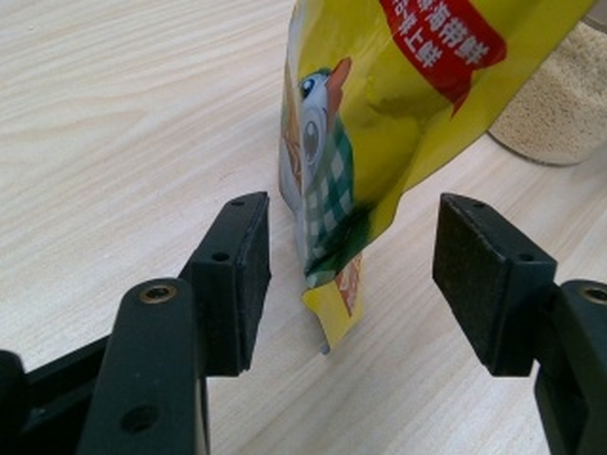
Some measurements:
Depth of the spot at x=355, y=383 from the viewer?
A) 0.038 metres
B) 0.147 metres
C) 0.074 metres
B)
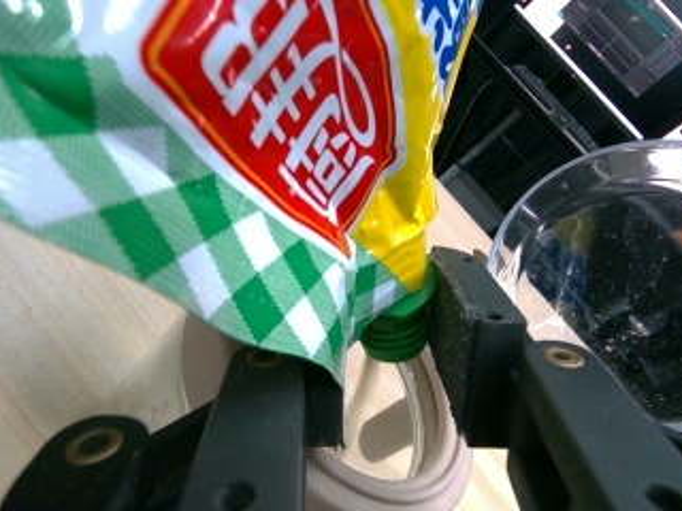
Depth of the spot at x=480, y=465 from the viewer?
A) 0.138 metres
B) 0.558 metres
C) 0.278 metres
C)
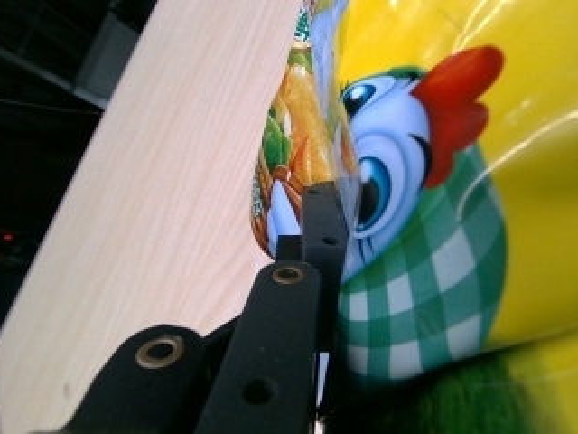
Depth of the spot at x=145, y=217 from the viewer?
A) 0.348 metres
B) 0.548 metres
A)
